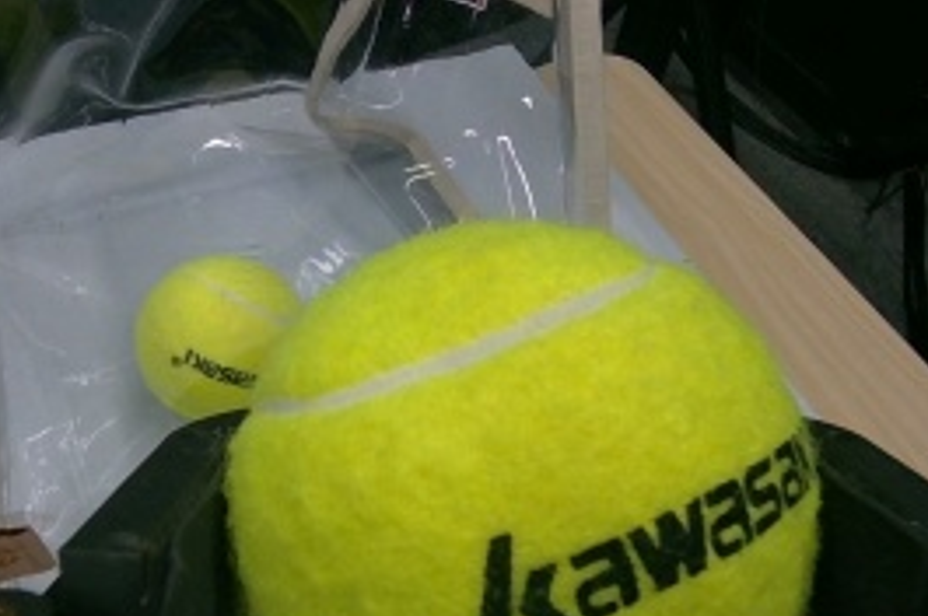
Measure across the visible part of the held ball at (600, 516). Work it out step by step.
Physical size ~ 6.2 cm
Endpoints: (229, 516), (817, 516)
Apparent size = 817 - 229 = 588 px
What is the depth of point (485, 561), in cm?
6.7
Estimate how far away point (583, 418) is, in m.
0.07
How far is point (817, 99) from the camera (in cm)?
147.7
